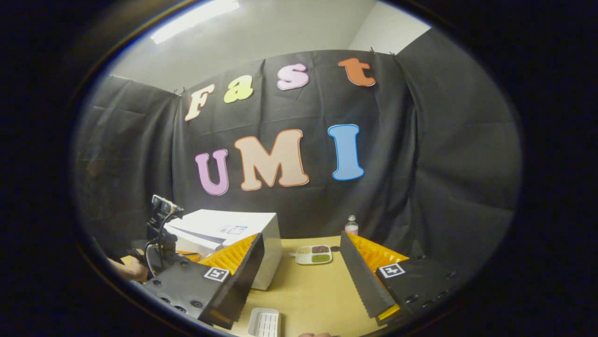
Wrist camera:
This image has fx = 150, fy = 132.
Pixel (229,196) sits 81.7 centimetres from the camera.
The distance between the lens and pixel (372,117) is 72.3 centimetres.
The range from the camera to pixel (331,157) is 75.1 centimetres.
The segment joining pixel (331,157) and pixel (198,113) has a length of 99.1 centimetres.
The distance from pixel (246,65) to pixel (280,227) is 129.3 centimetres.
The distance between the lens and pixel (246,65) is 81.5 centimetres.
